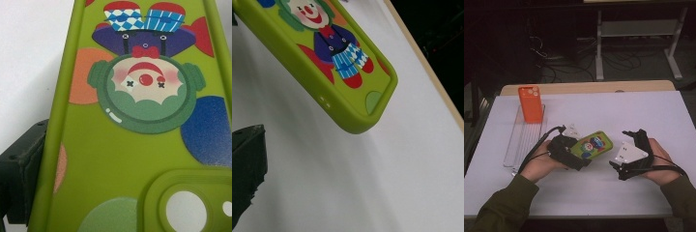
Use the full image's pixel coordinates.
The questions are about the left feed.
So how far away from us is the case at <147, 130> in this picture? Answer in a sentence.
The estimated depth of the case at <147, 130> from the camera is 7.2 centimetres.

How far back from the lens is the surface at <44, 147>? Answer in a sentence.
The distance between the camera and the surface at <44, 147> comes out to 7.3 centimetres.

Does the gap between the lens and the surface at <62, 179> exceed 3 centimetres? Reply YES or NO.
YES.

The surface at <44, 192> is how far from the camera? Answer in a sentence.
The distance from the camera to the surface at <44, 192> is 6.6 centimetres.

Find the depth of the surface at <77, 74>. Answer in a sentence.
The surface at <77, 74> lies at roughly 8.3 centimetres from the camera.

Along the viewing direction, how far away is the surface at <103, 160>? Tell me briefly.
The surface at <103, 160> sits 7.0 centimetres from the camera.

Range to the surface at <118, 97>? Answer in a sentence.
The distance from the camera to the surface at <118, 97> is 7.8 centimetres.

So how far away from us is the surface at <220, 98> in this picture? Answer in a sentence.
From the viewpoint of this photo, the surface at <220, 98> is 7.6 centimetres away.

